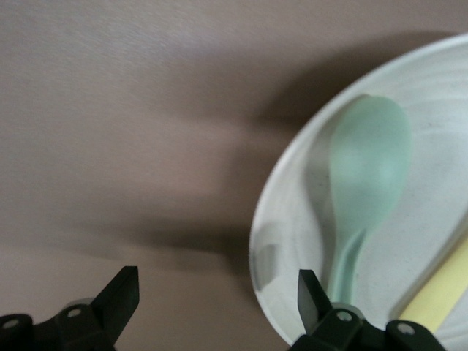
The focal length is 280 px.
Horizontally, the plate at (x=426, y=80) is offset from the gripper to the right.
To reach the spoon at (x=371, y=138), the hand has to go right.
